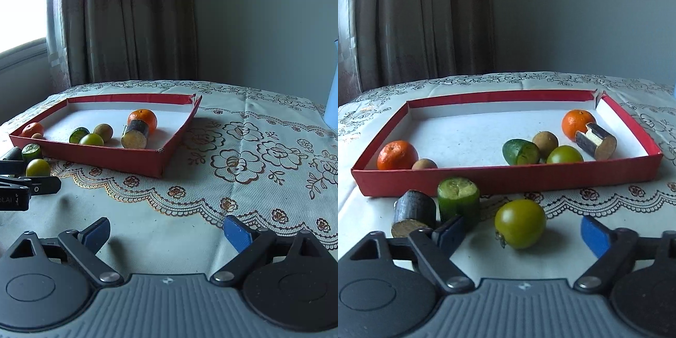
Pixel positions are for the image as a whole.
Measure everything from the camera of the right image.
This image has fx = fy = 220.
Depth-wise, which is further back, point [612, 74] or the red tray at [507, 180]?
point [612, 74]
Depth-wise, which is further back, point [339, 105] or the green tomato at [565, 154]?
point [339, 105]
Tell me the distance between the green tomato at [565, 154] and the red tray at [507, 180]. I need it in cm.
5.8 cm
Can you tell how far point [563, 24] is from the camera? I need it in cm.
96.0 cm
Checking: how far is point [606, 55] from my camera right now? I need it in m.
0.964 m
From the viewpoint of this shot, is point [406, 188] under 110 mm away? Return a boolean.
false
